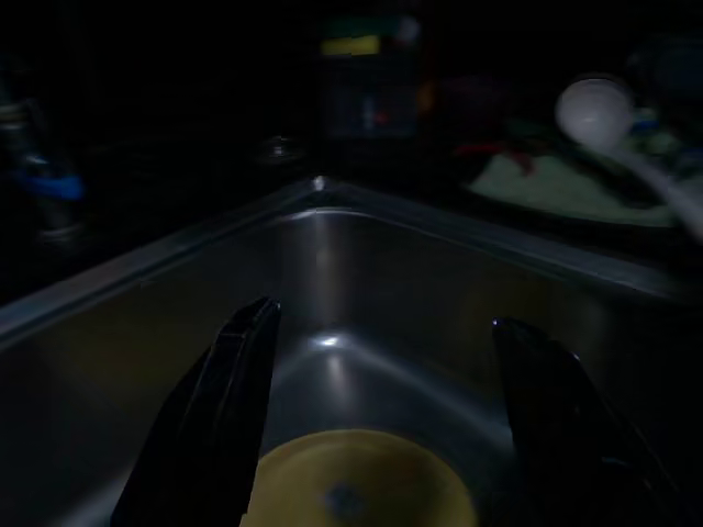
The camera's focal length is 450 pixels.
Prompt: How far away from the viewer does point x=622, y=138 sit (centimetres)? Round it.
Response: 45cm

Prompt: Point x=345, y=146 is further than the plate @ x=357, y=483 by how much (centimetres)? Round it.
Response: 18cm

Prompt: What's the z-distance of point x=342, y=31 from the camera (centimetres)? Round it.
Response: 54cm

Prompt: If I drew a straight line from point x=282, y=290 to the plate @ x=357, y=483, how long would it be (centimetres)? Round it.
Response: 20cm

Prompt: camera to point x=282, y=290 distance pls
[centimetres] Round it.
Response: 46cm

Prompt: What distance is point x=349, y=225 from the camera at (centimetres)? Round it.
Response: 46cm

Prompt: distance camera point x=571, y=115
[centimetres] Round it.
Response: 47cm

Prompt: Estimate the distance between the camera and point x=568, y=302. [centimetres] Round it.
Response: 34cm

